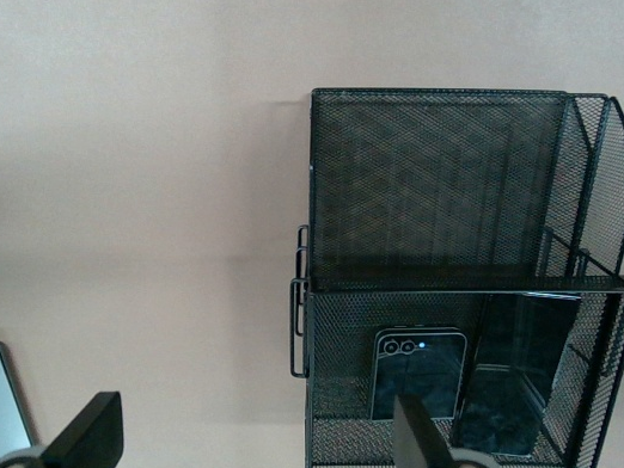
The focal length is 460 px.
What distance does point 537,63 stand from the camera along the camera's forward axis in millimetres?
435

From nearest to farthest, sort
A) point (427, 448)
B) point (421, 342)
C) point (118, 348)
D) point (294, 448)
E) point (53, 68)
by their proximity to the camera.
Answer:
point (427, 448)
point (421, 342)
point (53, 68)
point (118, 348)
point (294, 448)

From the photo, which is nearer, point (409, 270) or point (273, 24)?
point (273, 24)

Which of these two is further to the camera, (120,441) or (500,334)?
(500,334)

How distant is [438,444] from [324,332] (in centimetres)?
24.2

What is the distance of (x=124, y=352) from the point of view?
20.38 inches

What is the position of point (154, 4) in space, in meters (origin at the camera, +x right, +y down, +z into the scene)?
(-0.140, -0.206, 0.407)

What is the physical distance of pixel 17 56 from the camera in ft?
1.362

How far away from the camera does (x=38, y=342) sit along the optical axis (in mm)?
510

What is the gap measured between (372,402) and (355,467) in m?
0.086

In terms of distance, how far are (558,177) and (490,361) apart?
0.199 meters

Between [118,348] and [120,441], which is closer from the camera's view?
[120,441]

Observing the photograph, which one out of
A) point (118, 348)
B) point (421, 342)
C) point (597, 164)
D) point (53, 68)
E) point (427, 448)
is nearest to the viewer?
point (427, 448)

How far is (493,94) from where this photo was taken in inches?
17.26

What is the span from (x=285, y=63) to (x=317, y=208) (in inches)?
5.57

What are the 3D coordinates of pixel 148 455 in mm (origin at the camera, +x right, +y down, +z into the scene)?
(-205, 279, 566)

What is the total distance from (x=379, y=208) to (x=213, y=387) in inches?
11.18

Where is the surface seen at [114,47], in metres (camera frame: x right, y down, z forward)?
(-0.182, -0.172, 0.416)

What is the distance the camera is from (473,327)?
1.206 feet

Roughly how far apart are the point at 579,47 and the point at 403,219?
0.731 ft

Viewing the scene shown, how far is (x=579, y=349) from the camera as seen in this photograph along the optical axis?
1.357 feet

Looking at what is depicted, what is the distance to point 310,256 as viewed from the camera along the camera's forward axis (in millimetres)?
384

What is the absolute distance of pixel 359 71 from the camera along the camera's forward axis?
1.415 ft
